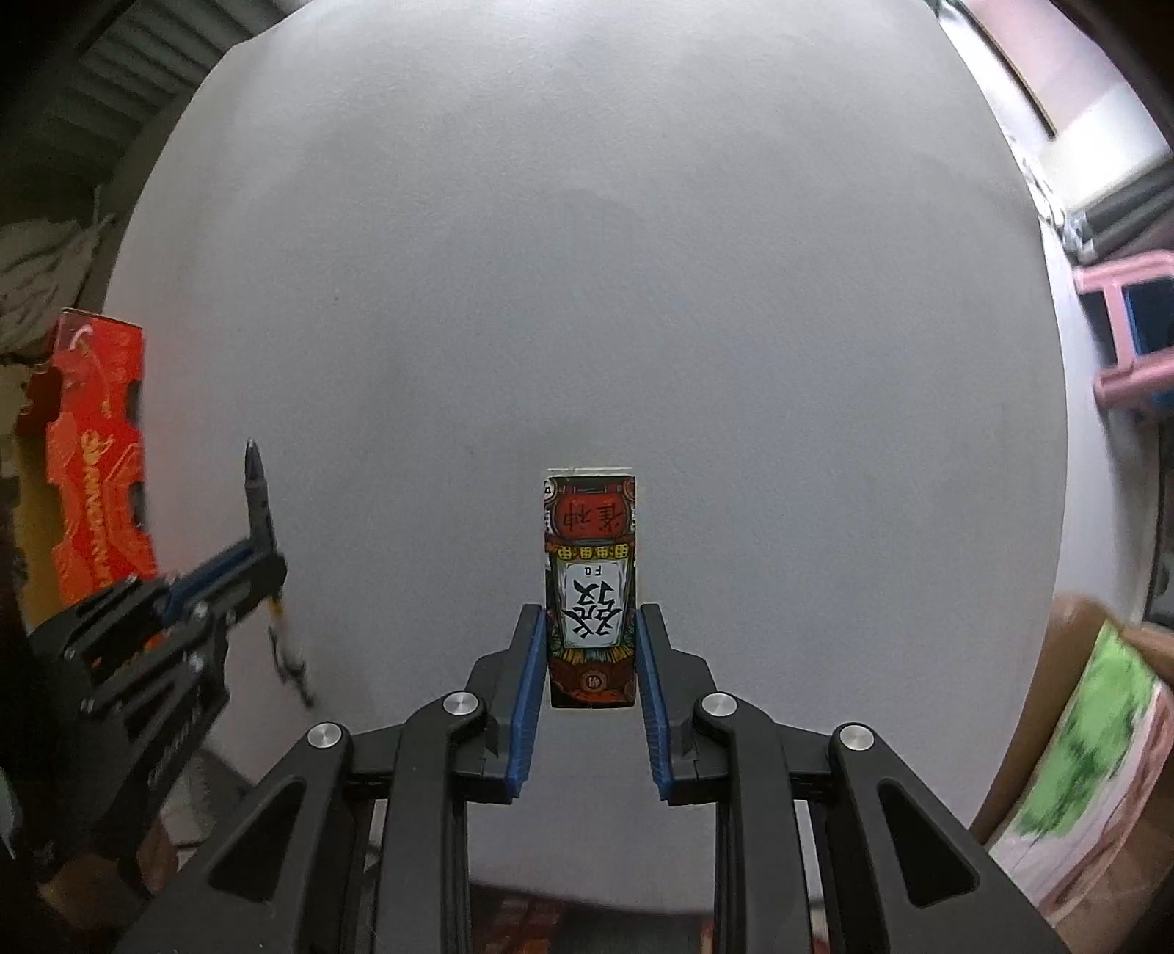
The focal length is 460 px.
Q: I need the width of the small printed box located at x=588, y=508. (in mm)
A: Just about 22 mm.
